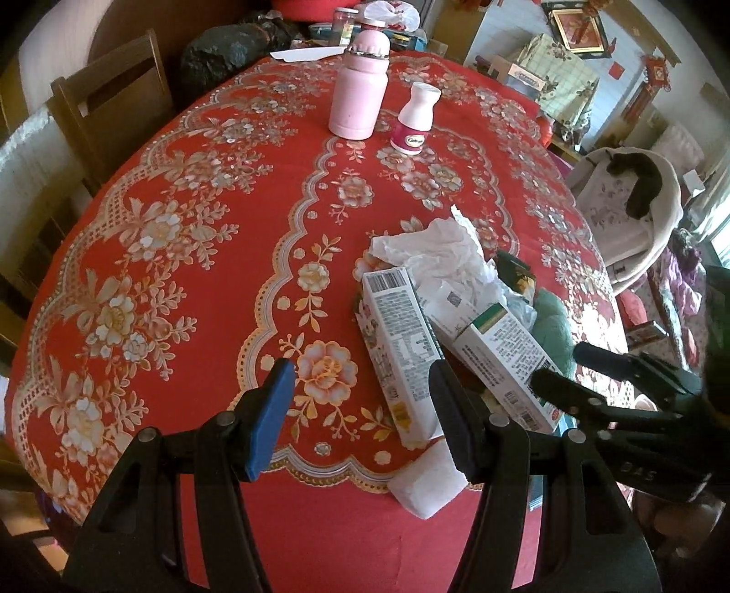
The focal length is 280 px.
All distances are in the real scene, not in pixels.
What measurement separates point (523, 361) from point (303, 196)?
260mm

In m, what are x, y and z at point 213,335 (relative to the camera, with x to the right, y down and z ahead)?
(-0.116, 0.030, 0.197)

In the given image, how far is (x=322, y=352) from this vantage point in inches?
8.31

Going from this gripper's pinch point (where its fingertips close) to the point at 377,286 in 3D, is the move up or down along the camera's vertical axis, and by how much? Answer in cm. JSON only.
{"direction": "up", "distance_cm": 4.3}

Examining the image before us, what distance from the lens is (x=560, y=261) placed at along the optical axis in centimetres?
33.9

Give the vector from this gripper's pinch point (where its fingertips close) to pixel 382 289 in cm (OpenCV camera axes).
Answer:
(1.5, -4.0, 5.8)

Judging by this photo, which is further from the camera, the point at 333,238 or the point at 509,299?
the point at 333,238

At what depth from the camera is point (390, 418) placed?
19.7cm

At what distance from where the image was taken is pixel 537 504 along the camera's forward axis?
0.540 ft

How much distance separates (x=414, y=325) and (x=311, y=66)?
715 mm

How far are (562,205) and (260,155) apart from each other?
545 millimetres

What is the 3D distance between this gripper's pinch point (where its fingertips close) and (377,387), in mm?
84

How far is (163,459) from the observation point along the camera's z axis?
56 mm

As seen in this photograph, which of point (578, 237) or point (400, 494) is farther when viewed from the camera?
point (578, 237)

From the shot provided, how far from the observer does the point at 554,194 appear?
44.9cm

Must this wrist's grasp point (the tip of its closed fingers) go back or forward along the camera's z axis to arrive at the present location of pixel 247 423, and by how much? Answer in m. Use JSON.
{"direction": "back", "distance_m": 0.056}

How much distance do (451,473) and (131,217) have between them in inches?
15.11

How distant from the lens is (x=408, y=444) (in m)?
0.188

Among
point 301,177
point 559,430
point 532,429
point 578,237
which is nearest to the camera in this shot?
point 532,429

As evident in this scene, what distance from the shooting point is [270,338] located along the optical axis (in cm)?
20.7

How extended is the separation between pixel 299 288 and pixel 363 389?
98 mm

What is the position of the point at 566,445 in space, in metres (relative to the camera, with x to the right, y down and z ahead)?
(0.061, 0.044, 0.058)

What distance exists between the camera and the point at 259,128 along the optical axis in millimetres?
339

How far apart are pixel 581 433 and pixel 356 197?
29.4 centimetres

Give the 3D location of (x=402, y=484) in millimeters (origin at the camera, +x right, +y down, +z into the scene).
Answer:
(27, 120, 151)

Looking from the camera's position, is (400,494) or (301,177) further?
(301,177)

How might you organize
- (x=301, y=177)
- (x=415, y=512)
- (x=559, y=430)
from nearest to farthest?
(x=415, y=512) → (x=559, y=430) → (x=301, y=177)
